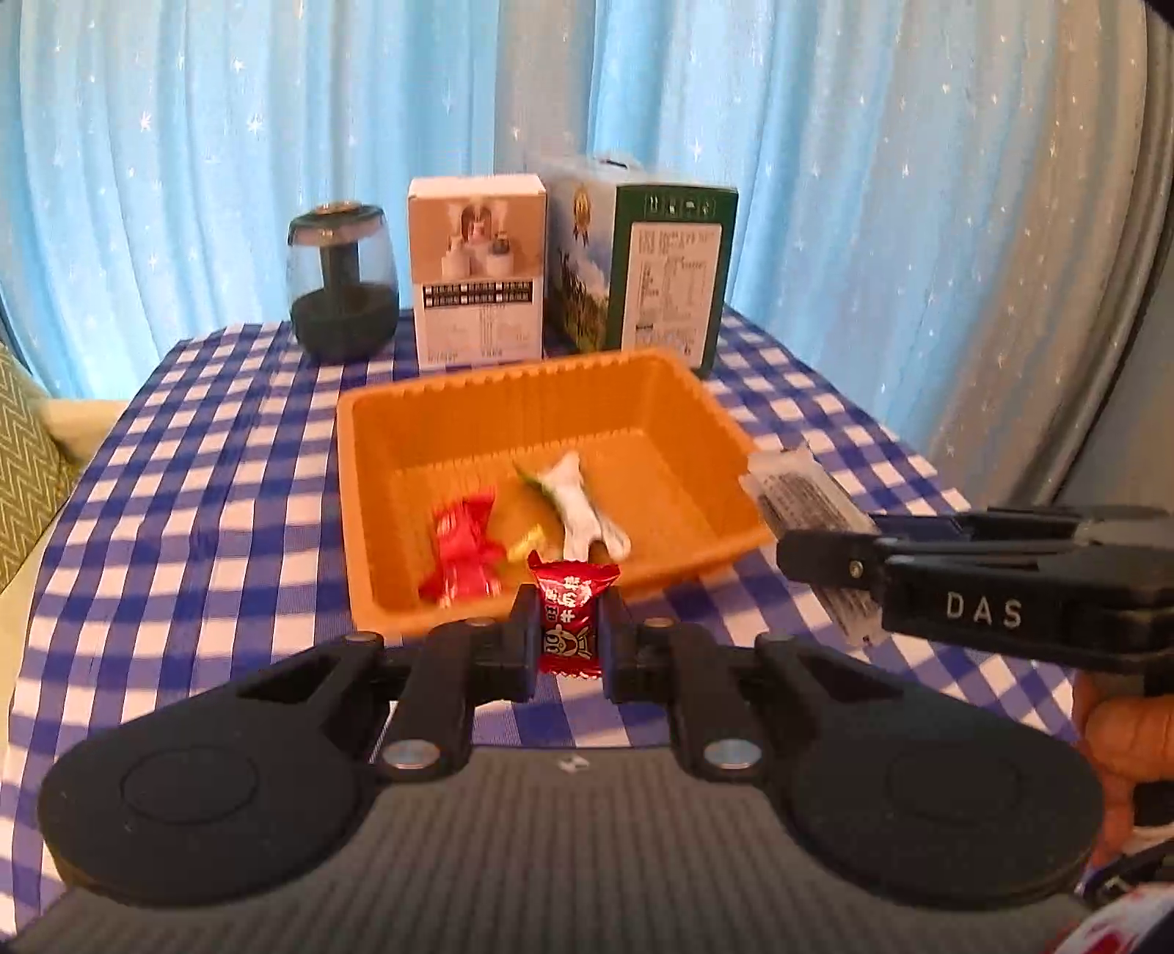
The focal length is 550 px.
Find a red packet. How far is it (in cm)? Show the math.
Position in the image: (569, 584)
Endpoints: (555, 673), (574, 561)
Span in pixels = √((574 - 555)² + (673 - 561)²) = 114 px
Real span ≈ 3.1 cm
Depth = focal length · real span / span in pixels = 550 · 3.1 / 114 = 15.0 cm
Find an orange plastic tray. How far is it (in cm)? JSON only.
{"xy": [662, 452], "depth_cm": 45.5}
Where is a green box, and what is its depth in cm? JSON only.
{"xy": [637, 246], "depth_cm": 45.6}
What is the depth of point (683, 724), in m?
0.068
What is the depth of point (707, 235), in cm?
46.9
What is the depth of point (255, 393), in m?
0.505
